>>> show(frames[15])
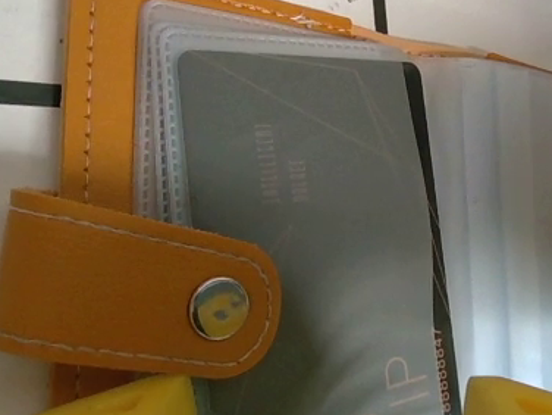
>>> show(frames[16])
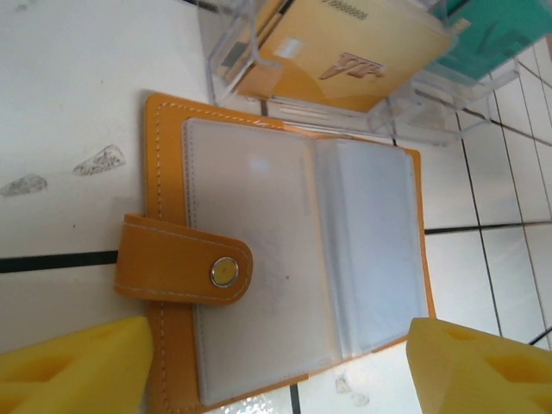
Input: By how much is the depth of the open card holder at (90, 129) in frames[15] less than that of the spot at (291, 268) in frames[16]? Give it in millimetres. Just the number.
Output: 34
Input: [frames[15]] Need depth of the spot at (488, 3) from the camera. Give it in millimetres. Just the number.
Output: 159
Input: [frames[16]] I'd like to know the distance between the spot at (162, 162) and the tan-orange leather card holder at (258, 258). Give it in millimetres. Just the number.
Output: 47
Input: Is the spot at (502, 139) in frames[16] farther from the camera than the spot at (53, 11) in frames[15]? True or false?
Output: True
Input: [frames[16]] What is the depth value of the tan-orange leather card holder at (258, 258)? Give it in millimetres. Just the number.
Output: 122
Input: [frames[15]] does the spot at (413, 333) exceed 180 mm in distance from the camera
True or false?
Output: False
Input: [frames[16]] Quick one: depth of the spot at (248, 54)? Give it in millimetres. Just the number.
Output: 119
